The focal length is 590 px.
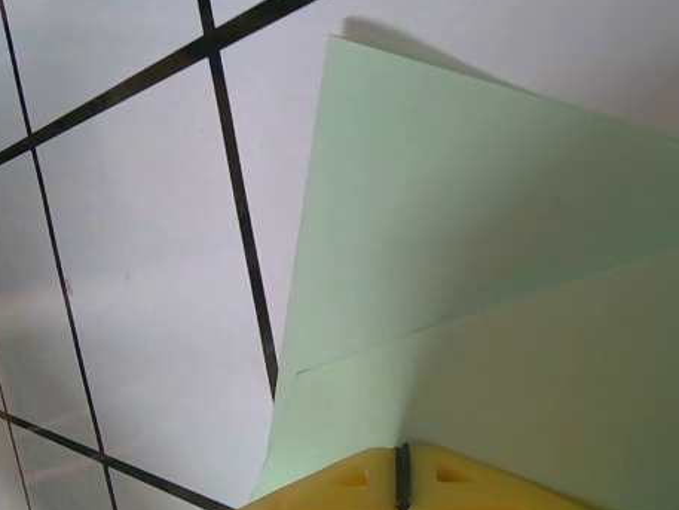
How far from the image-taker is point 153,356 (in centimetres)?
15.2

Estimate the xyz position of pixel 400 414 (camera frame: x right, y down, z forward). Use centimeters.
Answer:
(1.0, 2.5, 9.3)

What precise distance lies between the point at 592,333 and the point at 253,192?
6.6cm

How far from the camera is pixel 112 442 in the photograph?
0.183m

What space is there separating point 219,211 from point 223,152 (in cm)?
1.2

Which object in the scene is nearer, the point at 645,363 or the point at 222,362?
the point at 645,363

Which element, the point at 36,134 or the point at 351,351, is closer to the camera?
the point at 351,351

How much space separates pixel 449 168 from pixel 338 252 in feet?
0.086

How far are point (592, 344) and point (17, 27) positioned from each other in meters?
0.177

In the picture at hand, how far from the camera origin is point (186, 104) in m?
0.120

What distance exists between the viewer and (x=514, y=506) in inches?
2.69

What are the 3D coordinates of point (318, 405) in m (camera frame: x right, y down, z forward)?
(-0.004, 0.028, 0.108)

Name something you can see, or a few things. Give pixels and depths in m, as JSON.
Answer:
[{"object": "paper", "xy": [543, 302], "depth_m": 0.072}]

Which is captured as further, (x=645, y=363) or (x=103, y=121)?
(x=103, y=121)

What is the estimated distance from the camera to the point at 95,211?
6.30 inches

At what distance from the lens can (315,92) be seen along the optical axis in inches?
3.69

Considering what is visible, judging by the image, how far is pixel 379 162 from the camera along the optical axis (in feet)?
0.285

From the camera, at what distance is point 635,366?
6.5 centimetres
